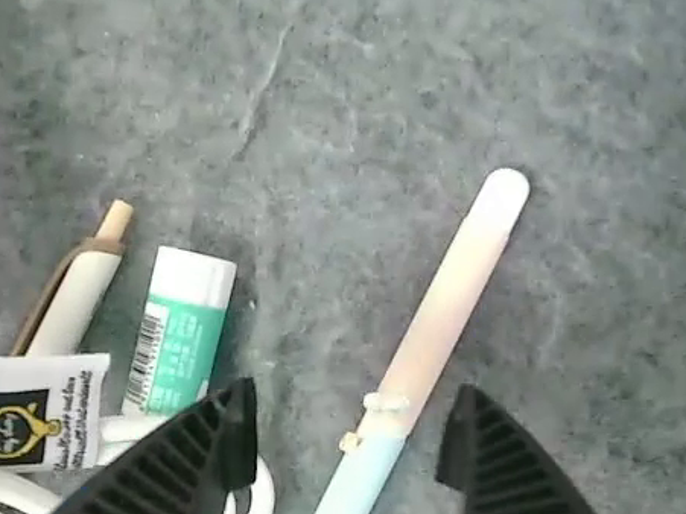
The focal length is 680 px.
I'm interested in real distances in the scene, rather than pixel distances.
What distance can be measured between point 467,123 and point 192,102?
7.4cm

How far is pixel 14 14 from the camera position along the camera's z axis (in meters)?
0.189

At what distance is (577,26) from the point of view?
187mm

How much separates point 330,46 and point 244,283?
0.068 metres

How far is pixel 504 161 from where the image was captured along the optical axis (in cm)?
18.4

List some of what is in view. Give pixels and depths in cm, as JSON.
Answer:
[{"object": "glue stick", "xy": [177, 332], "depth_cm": 16.2}]

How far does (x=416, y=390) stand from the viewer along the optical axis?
17.6 cm

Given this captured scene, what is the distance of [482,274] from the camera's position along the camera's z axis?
0.180 meters

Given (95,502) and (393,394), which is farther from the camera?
(393,394)

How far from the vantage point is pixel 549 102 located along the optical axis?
0.607 ft

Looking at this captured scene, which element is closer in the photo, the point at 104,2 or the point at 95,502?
the point at 95,502

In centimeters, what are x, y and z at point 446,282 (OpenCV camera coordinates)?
(2.7, 0.7, 17.8)

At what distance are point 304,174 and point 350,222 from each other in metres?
0.018

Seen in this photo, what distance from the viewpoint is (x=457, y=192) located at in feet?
0.600

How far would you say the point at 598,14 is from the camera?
7.39 inches

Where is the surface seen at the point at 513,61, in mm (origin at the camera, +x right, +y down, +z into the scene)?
(45, -51, 186)
